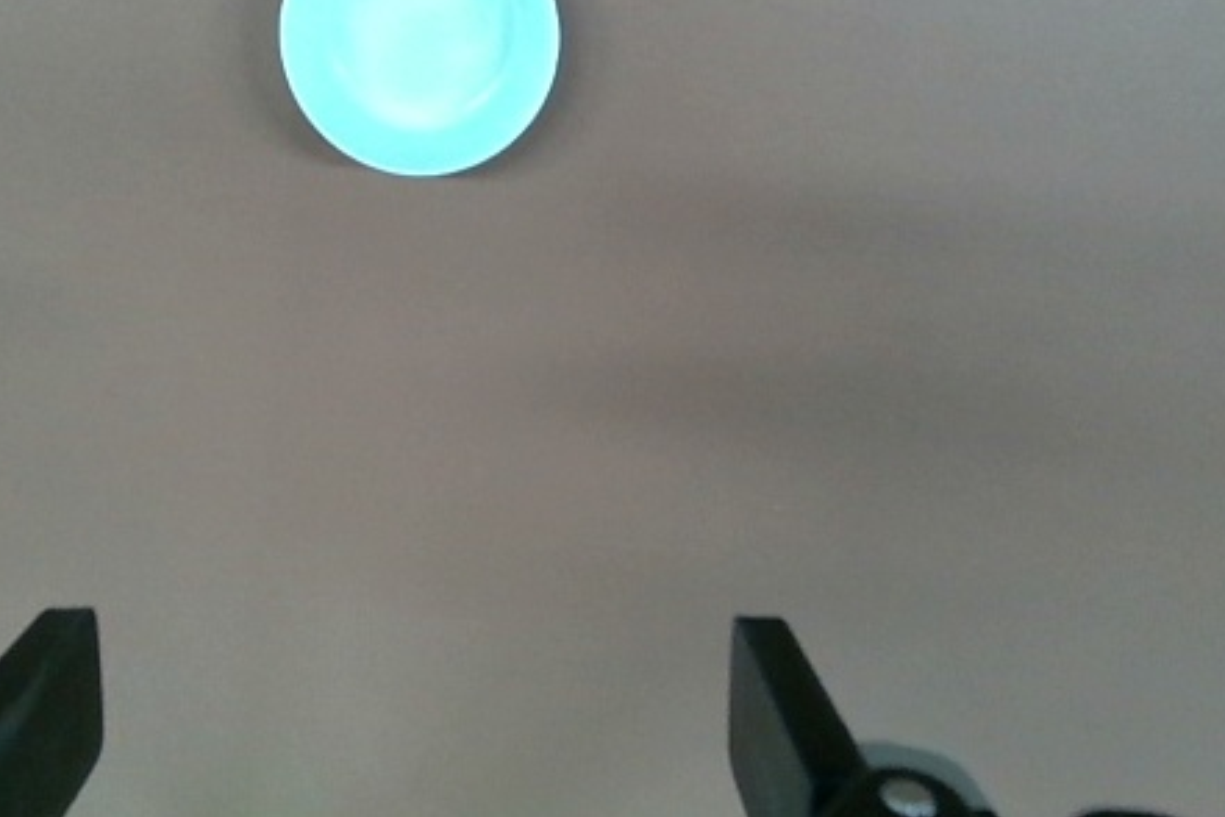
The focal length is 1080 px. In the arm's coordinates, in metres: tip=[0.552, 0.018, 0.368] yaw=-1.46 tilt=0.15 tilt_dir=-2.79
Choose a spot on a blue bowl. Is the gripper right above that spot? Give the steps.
Blue bowl: at (423, 34)
Spot straight below the gripper: (437, 173)
Error right in the picture ≈ -0.005 m
Error up in the picture ≈ 0.067 m
Picture right, in the arm's axes = (cos(yaw), sin(yaw)) = (cos(-1.46), sin(-1.46)) = (0.111, -0.994)
Picture up, in the arm's axes = (-sin(yaw), cos(yaw)) = (0.994, 0.111)
Move = error right × picture right + error up × picture up = -0.005 × (0.111, -0.994) + 0.067 × (0.994, 0.111) = (0.066, 0.012) m
New position = tip + move = (0.552, 0.018) + (0.066, 0.012) = (0.618, 0.030) m
Length of the move = √(0.066² + 0.012²) = 0.067 m
Lined up (within 0.02 m)? 0.067 ≥ 0.02, so no
